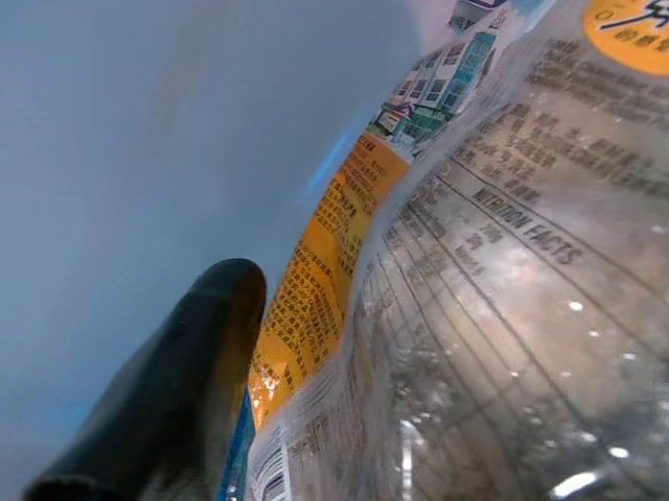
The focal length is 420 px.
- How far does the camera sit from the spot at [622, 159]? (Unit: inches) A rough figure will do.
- The spot at [622, 159] sits about 2 in away.
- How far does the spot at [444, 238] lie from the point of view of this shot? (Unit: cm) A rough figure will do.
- Depth: 7 cm.
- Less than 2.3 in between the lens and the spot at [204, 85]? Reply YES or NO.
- NO.
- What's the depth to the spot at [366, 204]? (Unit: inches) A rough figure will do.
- It's about 4 in away.
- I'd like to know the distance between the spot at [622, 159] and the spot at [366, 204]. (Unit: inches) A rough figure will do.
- I'd say 2 in.
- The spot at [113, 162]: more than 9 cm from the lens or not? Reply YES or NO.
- YES.
